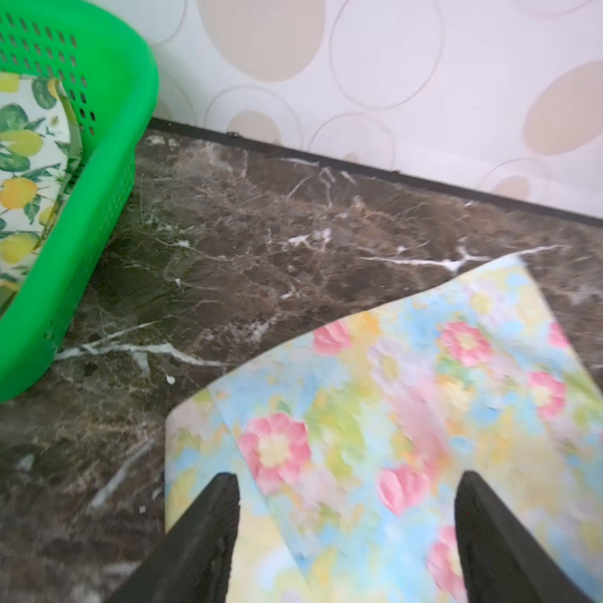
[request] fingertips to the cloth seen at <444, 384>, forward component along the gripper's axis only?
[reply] Ignoring sideways offset, the cloth seen at <444, 384> is ahead of the fingertips along the tool axis by 164 mm.
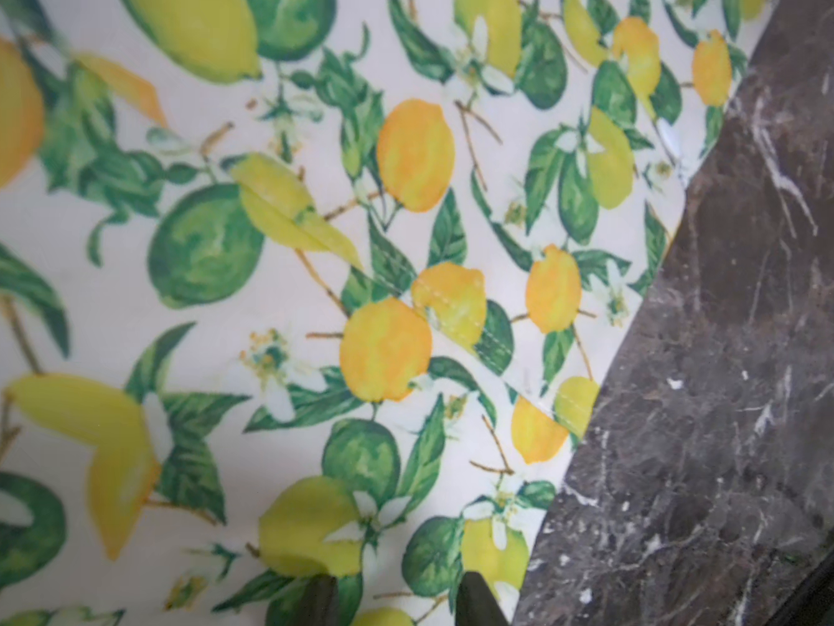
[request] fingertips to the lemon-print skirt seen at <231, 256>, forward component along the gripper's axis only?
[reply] Ignoring sideways offset, the lemon-print skirt seen at <231, 256> is ahead of the fingertips along the tool axis by 17 mm.
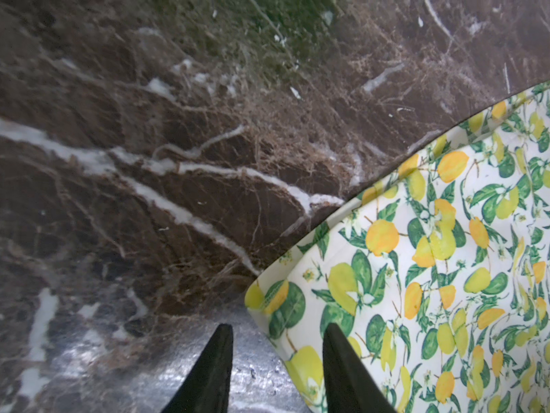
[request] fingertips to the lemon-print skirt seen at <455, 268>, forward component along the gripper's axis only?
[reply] Ignoring sideways offset, the lemon-print skirt seen at <455, 268> is ahead of the fingertips along the tool axis by 68 mm.
